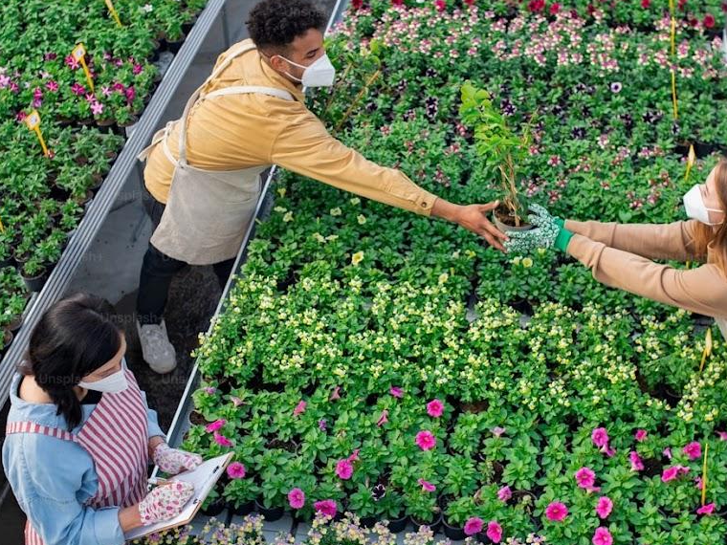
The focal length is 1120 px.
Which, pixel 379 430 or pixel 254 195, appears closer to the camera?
pixel 379 430

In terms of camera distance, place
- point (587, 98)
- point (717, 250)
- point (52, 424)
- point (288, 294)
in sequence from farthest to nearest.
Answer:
point (587, 98) → point (288, 294) → point (717, 250) → point (52, 424)

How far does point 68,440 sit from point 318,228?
157 centimetres

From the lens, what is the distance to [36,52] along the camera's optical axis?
535 centimetres

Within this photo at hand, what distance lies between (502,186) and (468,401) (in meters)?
0.86

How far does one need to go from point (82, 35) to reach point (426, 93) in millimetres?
1761

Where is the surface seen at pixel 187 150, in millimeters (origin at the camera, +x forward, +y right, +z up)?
(4026, -632, 437)

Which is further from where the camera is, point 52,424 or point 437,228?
point 437,228

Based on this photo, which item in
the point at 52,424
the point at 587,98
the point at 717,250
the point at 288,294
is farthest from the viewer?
the point at 587,98

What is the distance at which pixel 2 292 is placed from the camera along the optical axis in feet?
13.9

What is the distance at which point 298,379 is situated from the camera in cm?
364

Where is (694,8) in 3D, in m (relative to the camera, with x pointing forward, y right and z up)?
(5.49, 1.63, 1.30)

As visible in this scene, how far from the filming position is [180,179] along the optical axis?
407 centimetres

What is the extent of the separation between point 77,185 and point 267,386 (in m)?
1.46

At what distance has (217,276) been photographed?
195 inches

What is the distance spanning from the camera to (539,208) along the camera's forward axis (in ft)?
12.6

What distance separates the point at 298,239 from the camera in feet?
13.6

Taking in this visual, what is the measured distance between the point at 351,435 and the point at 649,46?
8.72 feet

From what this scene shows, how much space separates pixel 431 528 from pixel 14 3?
3.70m

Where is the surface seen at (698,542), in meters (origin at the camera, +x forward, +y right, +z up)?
(3.17, 0.95, -0.77)

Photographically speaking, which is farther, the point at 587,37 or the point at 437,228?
the point at 587,37

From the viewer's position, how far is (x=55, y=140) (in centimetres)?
486

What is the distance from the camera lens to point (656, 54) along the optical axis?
505 cm
